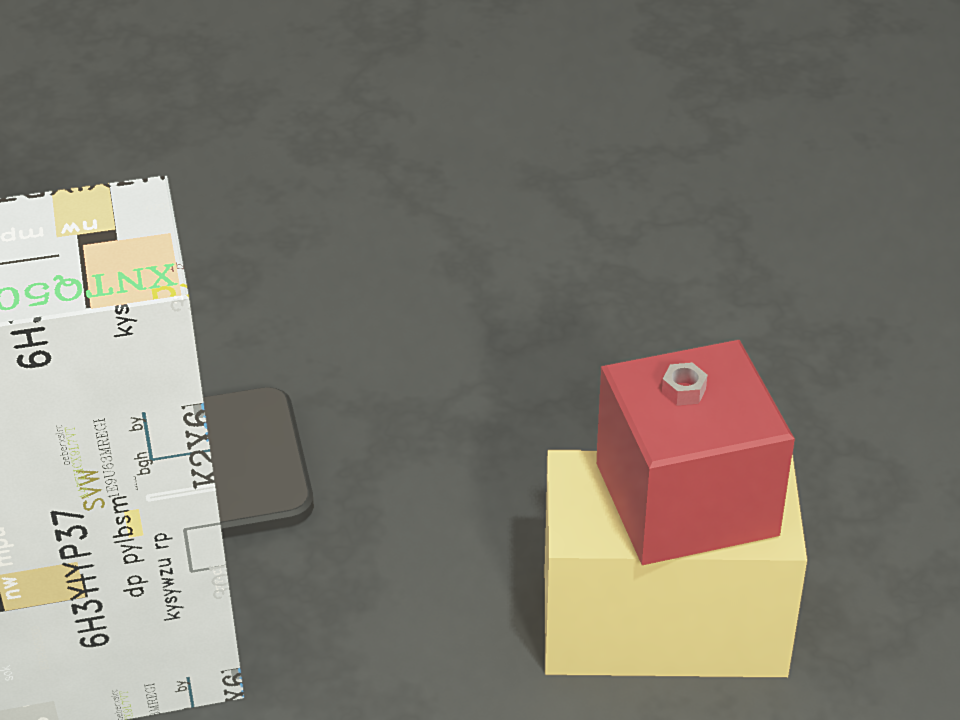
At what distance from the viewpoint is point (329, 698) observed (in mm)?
695

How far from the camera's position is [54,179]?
916 mm

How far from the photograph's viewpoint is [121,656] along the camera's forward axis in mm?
665

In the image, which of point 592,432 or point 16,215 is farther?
point 592,432

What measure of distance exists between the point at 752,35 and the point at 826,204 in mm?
140

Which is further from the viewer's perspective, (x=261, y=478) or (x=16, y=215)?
(x=261, y=478)

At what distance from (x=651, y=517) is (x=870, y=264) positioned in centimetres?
27.3

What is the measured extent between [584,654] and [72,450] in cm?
20.3

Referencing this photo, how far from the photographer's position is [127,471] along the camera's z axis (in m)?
0.61

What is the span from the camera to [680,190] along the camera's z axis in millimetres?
908

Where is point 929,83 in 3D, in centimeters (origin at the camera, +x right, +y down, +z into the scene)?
(22.1, -13.6, 97.0)

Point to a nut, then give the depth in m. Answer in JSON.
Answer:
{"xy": [684, 376], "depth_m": 0.648}

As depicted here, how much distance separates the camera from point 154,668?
67.3 centimetres

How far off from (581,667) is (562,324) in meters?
0.19

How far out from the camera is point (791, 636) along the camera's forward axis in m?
0.69

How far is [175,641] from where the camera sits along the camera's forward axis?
0.67 m

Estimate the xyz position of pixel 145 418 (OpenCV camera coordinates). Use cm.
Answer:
(-10.1, 1.8, 59.5)

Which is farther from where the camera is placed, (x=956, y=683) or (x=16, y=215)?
(x=956, y=683)
